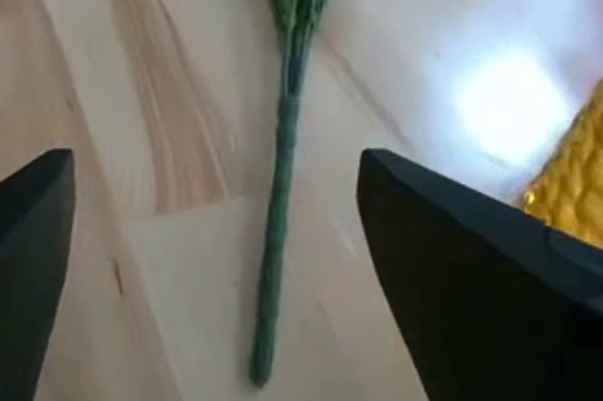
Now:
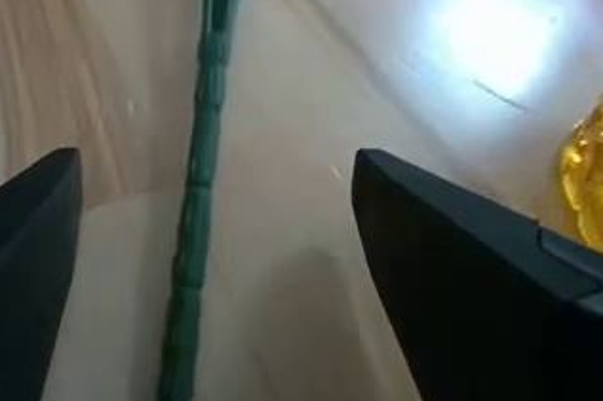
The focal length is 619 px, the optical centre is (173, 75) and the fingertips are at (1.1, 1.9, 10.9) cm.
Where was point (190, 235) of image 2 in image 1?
[275, 221]
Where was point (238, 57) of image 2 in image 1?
[304, 113]
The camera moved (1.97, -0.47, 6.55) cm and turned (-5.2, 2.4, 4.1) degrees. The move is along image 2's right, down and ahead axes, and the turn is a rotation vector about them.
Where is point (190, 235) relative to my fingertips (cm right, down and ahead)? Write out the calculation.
Match in image 1: (275, 221)
Lens distortion: small
Corrected for the turn = (275, 221) rotated by (5.2, -2.4, -4.1) degrees = (255, 156)
Parallax in y = 156 − 235 = -79 px
Pixels from centre = 156 − 75 = 81 px
Depth = (focal length × move down − pixels from centre × move ahead) ÷ parallax = (619 × (-0.47) − 81 × 6.55) ÷ (-79) = (-290.93 − 530.55) ÷ (-79) = -821.48 ÷ (-79) = 10.4 cm
Right of the camera = (x − centre x) × depth ÷ focal length = (190 − 173) × 10.4 ÷ 619 = 0.3 cm
Down from the camera = (y − centre y) × depth ÷ focal length = (235 − 75) × 10.4 ÷ 619 = 2.7 cm
From the fingertips = (right, down, depth) − fingertips = (0.3, 2.7, 10.4) − (1.1, 1.9, 10.9) = (-0.8, 0.8, -0.5) cm
If I closed now, would that point be between the fingertips? yes
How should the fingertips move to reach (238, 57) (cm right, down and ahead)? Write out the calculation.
Match in image 1: (304, 113)
Lens distortion: small
Corrected for the turn = (304, 113) rotated by (5.2, -2.4, -4.1) degrees = (277, 48)
Parallax in x = 277 − 238 = 39 px
Pixels from centre = 277 − 173 = 104 px
Depth = (focal length × move right − pixels from centre × move ahead) ÷ parallax = (619 × 1.97 − 104 × 6.55) ÷ 39 = (1219.43 − 681.2) ÷ 39 = 538.23 ÷ 39 = 13.8 cm
Right of the camera = (x − centre x) × depth ÷ focal length = (238 − 173) × 13.8 ÷ 619 = 1.4 cm
Down from the camera = (y − centre y) × depth ÷ focal length = (57 − 75) × 13.8 ÷ 619 = -0.4 cm
From the fingertips = (right, down, depth) − fingertips = (1.4, -0.4, 13.8) − (1.1, 1.9, 10.9) = (0.3, -2.3, 2.9) cm
If I closed now, would that point be between the fingertips? no
